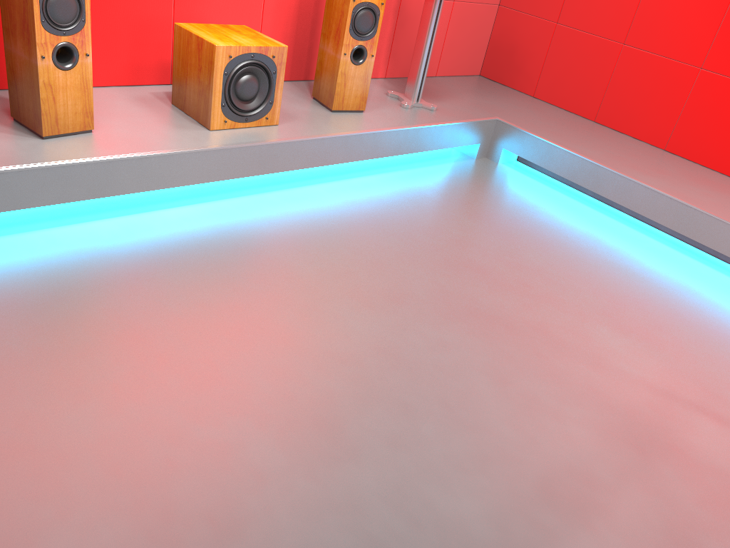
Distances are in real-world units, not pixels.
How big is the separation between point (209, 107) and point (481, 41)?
8.58ft

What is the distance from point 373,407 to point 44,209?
1.51m

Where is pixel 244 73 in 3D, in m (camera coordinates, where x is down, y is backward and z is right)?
(-0.86, -2.71, -0.51)

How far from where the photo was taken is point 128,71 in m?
2.98

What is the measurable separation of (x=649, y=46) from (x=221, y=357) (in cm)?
333

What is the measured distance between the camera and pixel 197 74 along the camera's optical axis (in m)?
2.69

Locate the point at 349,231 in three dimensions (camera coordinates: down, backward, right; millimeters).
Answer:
(-182, -2712, -66)

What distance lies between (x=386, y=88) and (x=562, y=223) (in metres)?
1.41

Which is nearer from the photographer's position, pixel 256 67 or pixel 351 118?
pixel 256 67

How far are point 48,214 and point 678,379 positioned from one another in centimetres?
237

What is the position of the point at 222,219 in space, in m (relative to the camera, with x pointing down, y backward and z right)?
(-0.22, -2.59, -0.58)

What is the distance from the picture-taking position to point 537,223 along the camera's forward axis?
3.18 meters

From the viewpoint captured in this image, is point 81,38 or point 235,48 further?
point 235,48

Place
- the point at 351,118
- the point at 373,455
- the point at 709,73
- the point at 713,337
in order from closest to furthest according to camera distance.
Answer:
1. the point at 373,455
2. the point at 713,337
3. the point at 351,118
4. the point at 709,73

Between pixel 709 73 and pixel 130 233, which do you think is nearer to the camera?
pixel 130 233

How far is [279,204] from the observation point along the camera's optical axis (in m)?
2.81

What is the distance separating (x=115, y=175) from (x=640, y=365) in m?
2.02

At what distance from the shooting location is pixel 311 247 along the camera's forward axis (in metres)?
2.53

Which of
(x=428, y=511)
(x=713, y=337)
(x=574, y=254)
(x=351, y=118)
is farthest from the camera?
(x=351, y=118)

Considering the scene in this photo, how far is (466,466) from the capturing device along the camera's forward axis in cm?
168

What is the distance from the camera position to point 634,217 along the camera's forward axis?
3512 mm

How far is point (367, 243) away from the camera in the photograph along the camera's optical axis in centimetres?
265

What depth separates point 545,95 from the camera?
4.40 meters
